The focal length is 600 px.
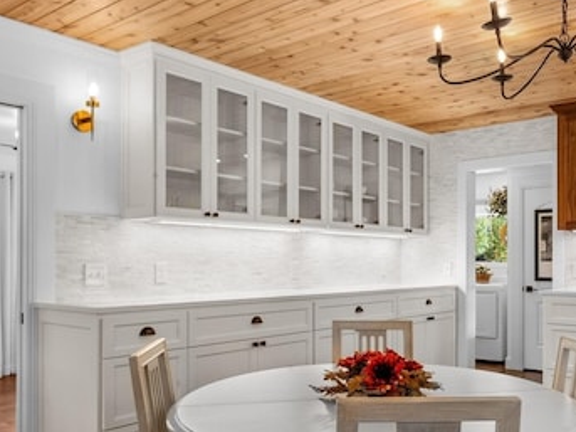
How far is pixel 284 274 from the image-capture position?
4695 mm

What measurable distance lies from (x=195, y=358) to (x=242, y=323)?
1.16 ft

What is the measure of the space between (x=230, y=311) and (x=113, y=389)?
75 centimetres

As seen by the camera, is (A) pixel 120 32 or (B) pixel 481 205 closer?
(A) pixel 120 32

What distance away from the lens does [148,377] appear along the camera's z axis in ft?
6.38

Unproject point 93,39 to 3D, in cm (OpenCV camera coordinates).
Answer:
(-105, -95, 349)

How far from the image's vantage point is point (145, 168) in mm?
3482

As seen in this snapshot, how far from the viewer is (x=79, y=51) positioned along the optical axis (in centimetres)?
352

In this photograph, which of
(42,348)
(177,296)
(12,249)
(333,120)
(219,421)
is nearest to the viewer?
(219,421)

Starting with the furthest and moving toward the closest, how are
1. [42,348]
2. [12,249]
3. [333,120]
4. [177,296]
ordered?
[12,249] → [333,120] → [177,296] → [42,348]

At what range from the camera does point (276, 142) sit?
164 inches

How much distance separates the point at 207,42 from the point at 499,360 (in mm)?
4744

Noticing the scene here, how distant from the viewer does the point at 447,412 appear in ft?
3.93

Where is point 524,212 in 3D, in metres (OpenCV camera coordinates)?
(2.46, -0.04, 6.09)

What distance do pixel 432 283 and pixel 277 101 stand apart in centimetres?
236

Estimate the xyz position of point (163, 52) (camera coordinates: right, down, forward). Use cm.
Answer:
(-68, -90, 353)

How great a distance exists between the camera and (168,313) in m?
3.08

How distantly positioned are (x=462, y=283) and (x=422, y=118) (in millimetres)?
1506

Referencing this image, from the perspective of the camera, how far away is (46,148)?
3354 millimetres

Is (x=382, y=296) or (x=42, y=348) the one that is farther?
(x=382, y=296)

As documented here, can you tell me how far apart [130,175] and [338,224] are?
1652 millimetres

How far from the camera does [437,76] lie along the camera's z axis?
12.8 feet
